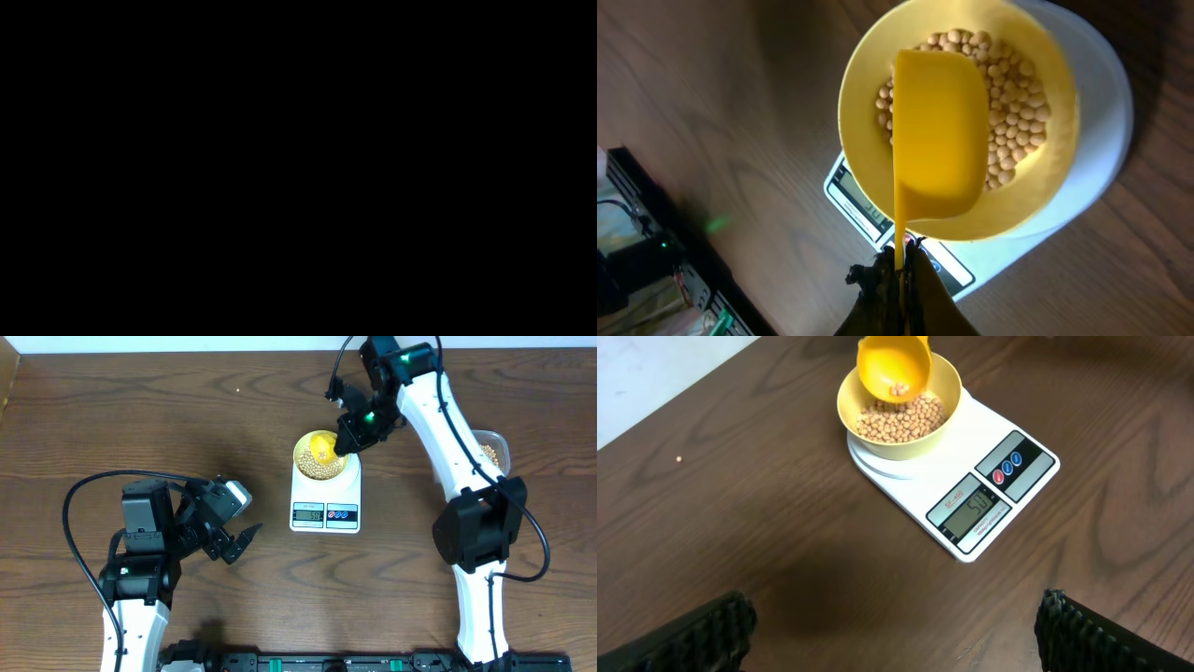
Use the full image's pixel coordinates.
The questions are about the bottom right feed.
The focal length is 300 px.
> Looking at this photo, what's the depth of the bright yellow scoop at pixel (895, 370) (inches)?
about 11.1 inches
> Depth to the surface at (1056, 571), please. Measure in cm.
about 27.7 centimeters
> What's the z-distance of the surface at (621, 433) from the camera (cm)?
about 42.4 centimeters
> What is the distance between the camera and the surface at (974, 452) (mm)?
about 318 millimeters
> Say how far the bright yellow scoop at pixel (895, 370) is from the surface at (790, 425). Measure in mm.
about 178 millimeters
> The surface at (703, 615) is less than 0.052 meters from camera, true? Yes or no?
no
